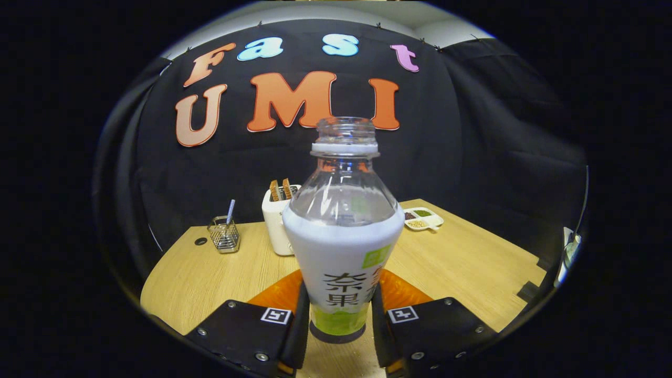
Query: Would you say the surface at (290, 316) lies more than 4 centimetres from where the camera is? Reply YES or NO.
Result: YES.
Query: Which is nearer to us in this shot, the surface at (282, 142) or the surface at (346, 135)? Tell me briefly.
Result: That's the surface at (346, 135).
Query: quick q: the surface at (452, 288) under 10 centimetres from the cam? Reply YES or NO.
Result: NO.
Query: What distance separates the surface at (404, 85) from the camera? Answer in cm. Round it. Tell me briefly.
Result: The camera is 65 centimetres from the surface at (404, 85).
